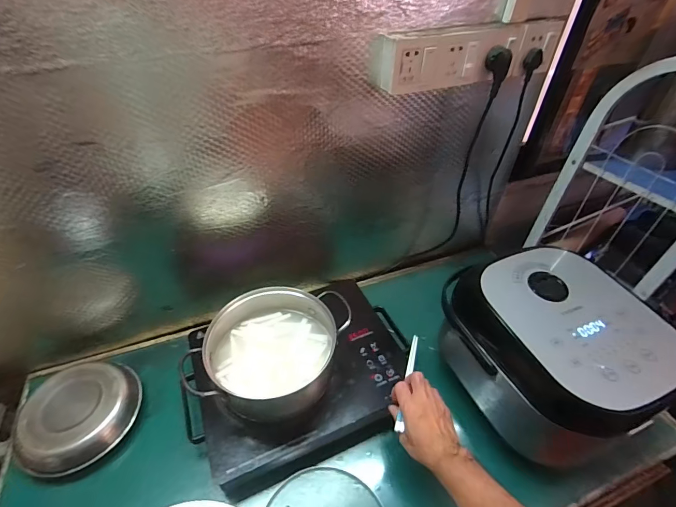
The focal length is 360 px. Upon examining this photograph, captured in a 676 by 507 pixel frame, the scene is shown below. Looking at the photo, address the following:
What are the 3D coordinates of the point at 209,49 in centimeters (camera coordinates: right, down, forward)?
(-18.5, -29.5, 51.4)

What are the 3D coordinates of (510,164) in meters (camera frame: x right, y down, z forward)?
(0.431, -0.223, 0.905)

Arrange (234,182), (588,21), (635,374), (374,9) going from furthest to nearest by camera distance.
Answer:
(588,21) > (234,182) > (374,9) > (635,374)

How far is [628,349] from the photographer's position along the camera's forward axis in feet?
1.770

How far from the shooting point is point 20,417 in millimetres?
634

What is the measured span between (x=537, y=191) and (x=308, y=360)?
0.805 m

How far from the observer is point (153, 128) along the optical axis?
0.554 metres

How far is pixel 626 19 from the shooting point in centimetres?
79.7

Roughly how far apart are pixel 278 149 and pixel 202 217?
0.192 meters

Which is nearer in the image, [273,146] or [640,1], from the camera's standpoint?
[273,146]

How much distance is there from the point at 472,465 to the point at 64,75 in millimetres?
742

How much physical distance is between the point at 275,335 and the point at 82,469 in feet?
1.335

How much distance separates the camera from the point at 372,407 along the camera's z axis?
0.644m

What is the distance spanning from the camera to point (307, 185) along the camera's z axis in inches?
28.46

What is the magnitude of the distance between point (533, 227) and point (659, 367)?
555 mm

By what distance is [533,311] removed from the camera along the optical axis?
58.3 cm

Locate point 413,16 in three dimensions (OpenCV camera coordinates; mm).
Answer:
(126, -396, 599)

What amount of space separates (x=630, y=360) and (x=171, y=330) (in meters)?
0.877

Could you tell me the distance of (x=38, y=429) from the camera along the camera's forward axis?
61.3 centimetres

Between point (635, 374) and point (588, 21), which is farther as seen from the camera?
point (588, 21)

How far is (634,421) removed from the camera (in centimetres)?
48.6

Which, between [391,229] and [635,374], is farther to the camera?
[391,229]

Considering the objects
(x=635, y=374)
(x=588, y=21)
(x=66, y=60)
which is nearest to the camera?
(x=66, y=60)
